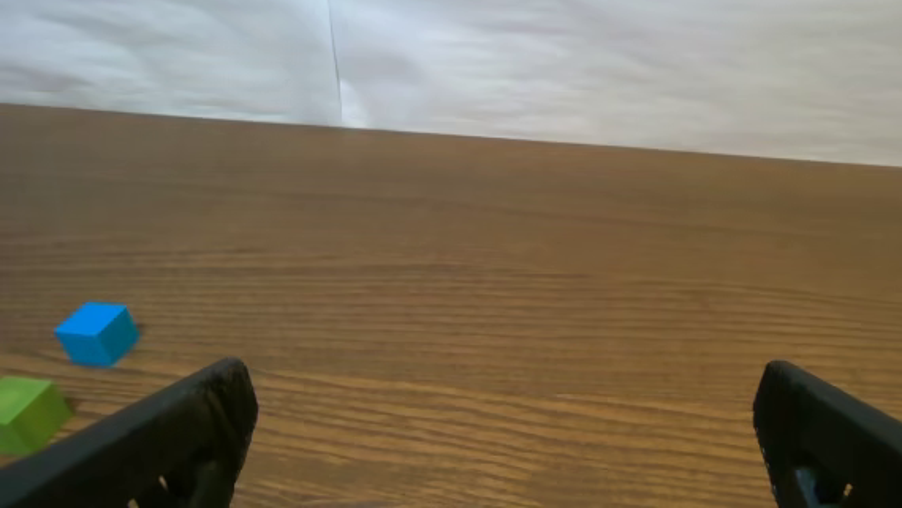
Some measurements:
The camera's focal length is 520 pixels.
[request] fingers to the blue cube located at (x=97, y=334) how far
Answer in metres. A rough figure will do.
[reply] 0.31m
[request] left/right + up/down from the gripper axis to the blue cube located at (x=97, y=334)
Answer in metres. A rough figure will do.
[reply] 0.24m left / 0.12m down
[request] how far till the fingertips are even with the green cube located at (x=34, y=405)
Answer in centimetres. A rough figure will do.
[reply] 11cm
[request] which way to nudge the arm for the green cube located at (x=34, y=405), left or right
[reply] left
